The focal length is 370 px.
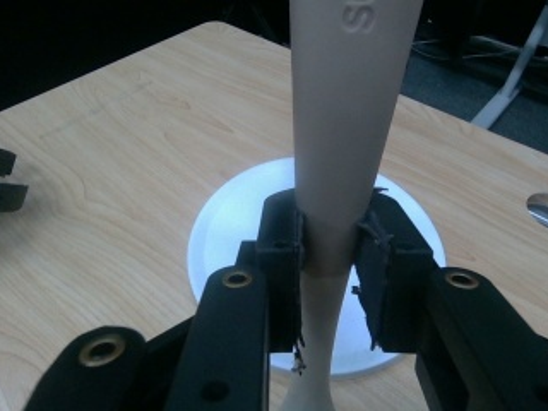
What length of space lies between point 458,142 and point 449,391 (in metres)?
0.403

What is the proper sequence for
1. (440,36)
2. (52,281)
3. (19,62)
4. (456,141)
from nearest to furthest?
(52,281), (456,141), (19,62), (440,36)

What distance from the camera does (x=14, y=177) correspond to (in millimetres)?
378

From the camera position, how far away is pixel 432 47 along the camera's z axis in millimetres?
1772

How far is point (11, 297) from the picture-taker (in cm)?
29.1

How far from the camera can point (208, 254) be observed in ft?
0.996

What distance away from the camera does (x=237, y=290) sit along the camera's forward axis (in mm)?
69

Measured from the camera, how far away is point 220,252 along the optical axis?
30.5cm

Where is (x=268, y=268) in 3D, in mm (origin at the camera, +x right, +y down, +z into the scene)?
(-1, 13, 76)

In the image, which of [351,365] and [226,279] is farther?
[351,365]

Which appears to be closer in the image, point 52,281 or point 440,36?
point 52,281

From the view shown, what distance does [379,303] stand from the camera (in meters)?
0.078

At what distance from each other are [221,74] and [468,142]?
0.324m

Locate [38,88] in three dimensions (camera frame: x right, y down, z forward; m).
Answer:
(-0.768, -0.384, 1.244)

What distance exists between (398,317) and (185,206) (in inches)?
11.61

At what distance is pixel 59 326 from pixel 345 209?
27.2 centimetres

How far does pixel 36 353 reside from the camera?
26.3 centimetres

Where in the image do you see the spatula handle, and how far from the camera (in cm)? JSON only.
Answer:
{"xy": [351, 103], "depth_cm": 6.6}
